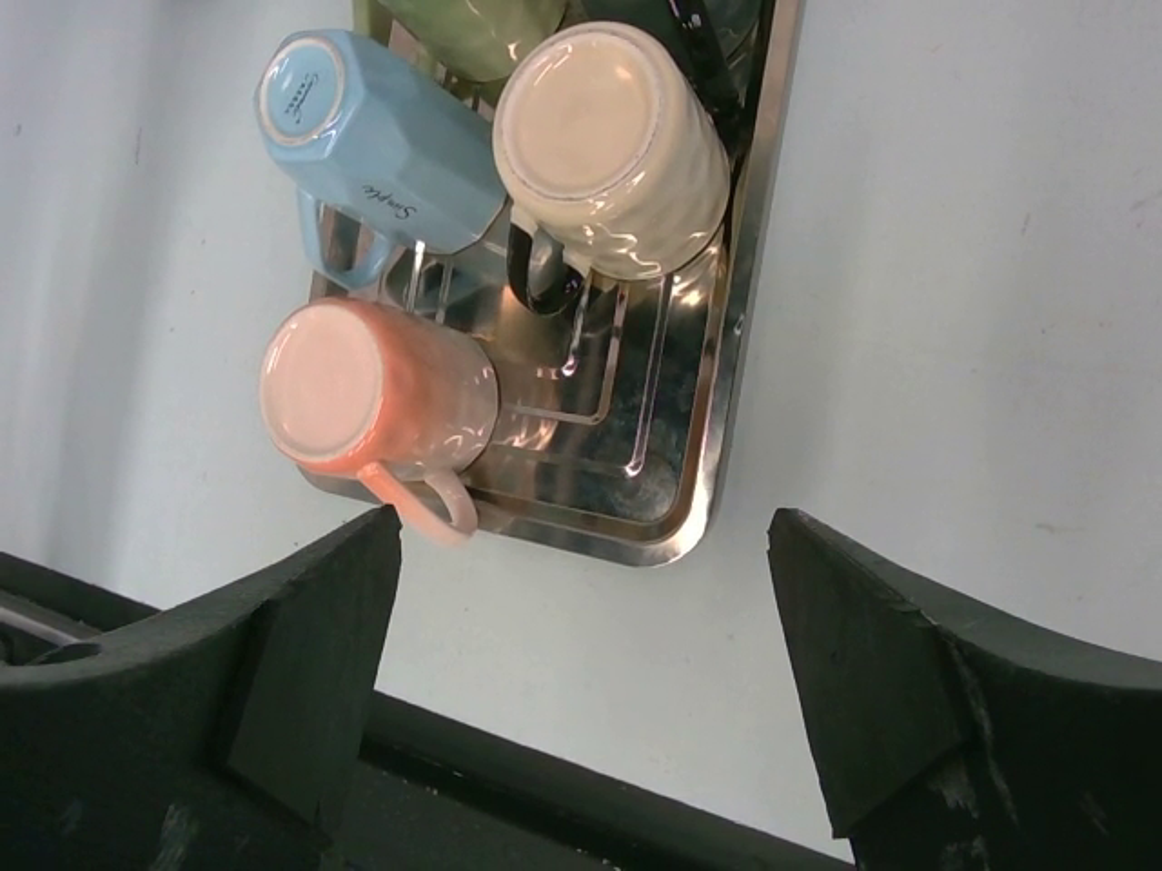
Input: Suppose this photo were printed on window glass so it reads correctly from indoors. Seen from indoors, is the cream mug at (607, 146) to the right or left of the handle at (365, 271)?
[a] right
[b] left
Output: [a] right
Input: Was the camera aimed too far right to have the handle centred?
[a] no
[b] yes
Output: [b] yes
Input: Suppose the cream mug at (607, 146) is dragged straight away from the blue mug at (373, 140). Which way does it move in the camera's view, right or left?
[a] left
[b] right
Output: [b] right
Input: If the photo were rotated 90 degrees clockwise, which would be further right: the blue mug at (373, 140) or the handle?
[a] the blue mug
[b] the handle
Output: [a] the blue mug
